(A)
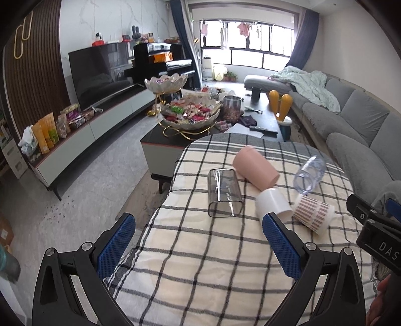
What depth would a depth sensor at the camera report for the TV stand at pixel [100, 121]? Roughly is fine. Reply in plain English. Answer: 48 in, roughly.
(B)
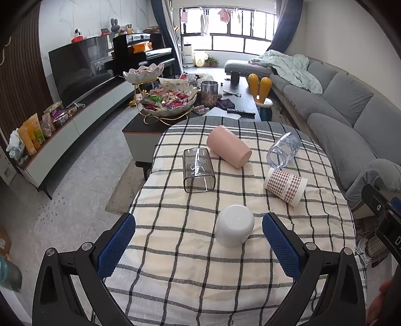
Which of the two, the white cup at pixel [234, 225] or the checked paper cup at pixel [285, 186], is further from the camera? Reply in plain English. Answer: the checked paper cup
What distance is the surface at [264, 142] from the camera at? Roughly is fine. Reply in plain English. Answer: About 18 in.
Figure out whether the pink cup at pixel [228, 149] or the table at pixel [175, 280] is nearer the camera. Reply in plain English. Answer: the table
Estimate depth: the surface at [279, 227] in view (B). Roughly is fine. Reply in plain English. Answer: Approximately 3 in.
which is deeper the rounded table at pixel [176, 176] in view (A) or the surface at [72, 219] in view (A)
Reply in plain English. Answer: The surface at [72, 219] in view (A) is the more distant one.
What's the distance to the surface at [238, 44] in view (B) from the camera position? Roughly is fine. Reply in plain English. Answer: I'd say 128 in.
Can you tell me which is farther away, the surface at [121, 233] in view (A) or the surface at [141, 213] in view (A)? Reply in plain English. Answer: The surface at [141, 213] in view (A), it's more distant.
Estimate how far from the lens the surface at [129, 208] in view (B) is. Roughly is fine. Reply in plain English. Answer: Depth: 12 in.
